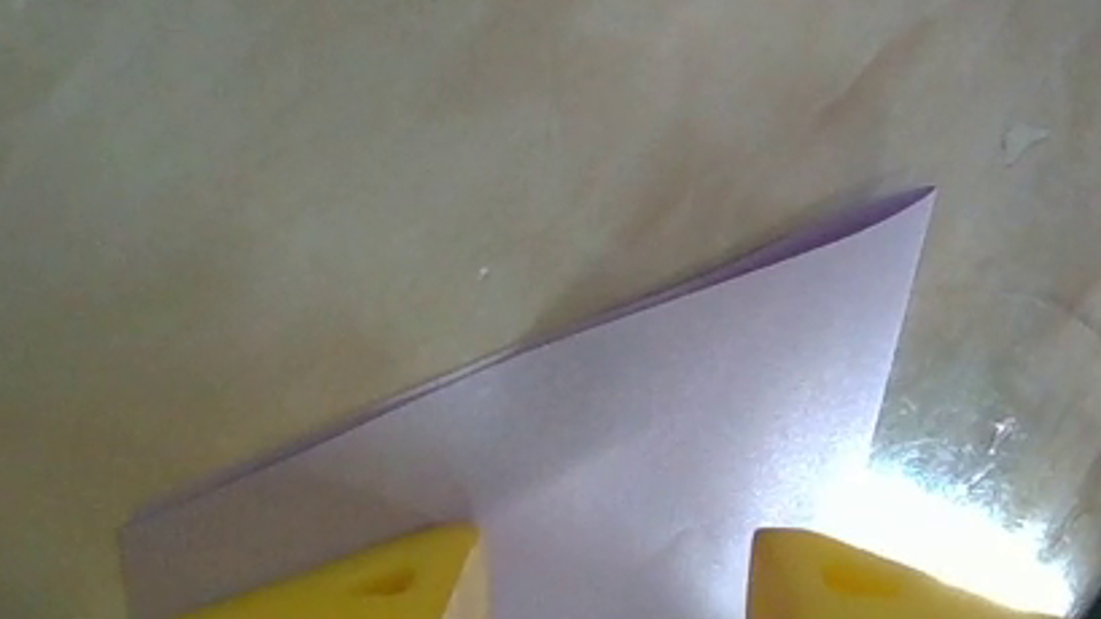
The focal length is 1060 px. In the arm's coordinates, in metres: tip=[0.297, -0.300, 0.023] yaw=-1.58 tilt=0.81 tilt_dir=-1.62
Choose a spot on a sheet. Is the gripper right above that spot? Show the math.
Sheet: at (679, 426)
Going straight down, the gripper lands at: (536, 519)
Offset right in the image ≈ 0.020 m
Offset up in the image ≈ -0.001 m
Image right, in the arm's axes = (cos(yaw), sin(yaw)) = (cos(-1.58), sin(-1.58)) = (-0.009, -1.000)
Image up, in the arm's axes = (-sin(yaw), cos(yaw)) = (1.000, -0.009)
Move = offset right × image right + offset up × image up = 0.020 × (-0.009, -1.000) + (-0.001) × (1.000, -0.009) = (-0.001, -0.020) m
Target = tip + move = (0.297, -0.300) + (-0.001, -0.020) = (0.296, -0.320) m
Length of the move = √((-0.001)² + (-0.020)²) = 0.02002 m
Lined up (within 0.02 m)? 0.02002 ≥ 0.02, so no
